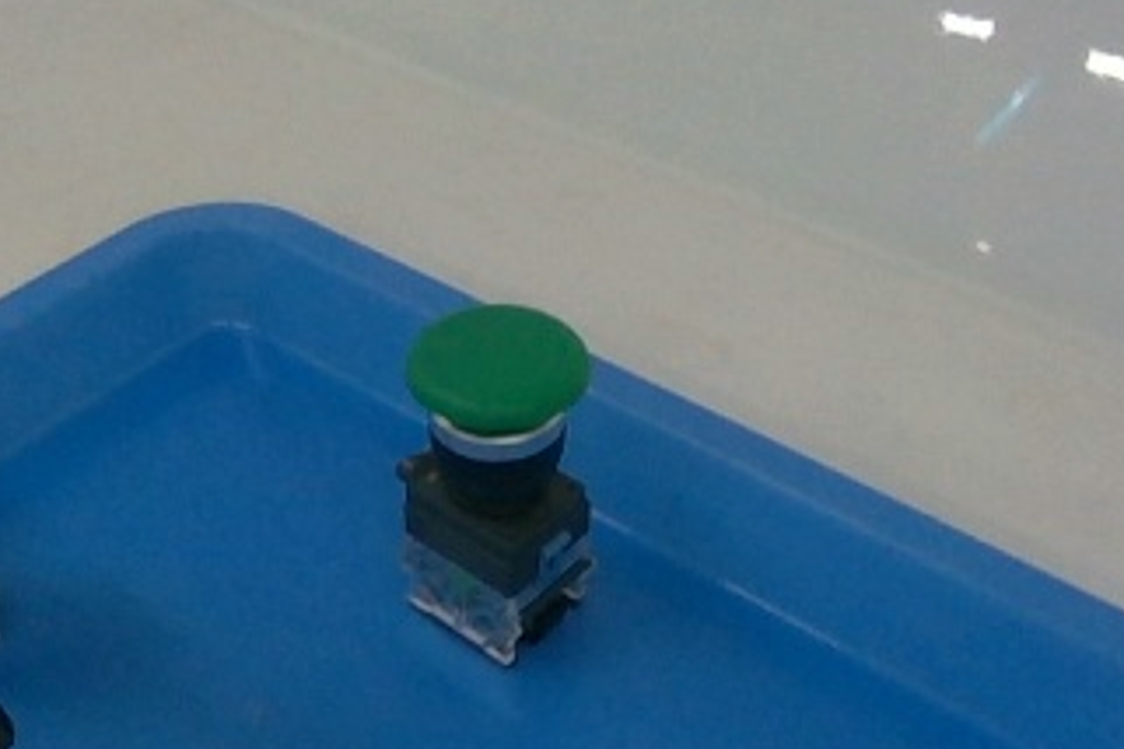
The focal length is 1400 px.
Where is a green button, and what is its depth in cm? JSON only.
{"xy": [491, 369], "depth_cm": 28.5}
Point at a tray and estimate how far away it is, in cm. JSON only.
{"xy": [817, 712], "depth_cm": 31.4}
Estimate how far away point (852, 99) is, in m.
0.465
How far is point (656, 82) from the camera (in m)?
0.506
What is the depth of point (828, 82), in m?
0.469
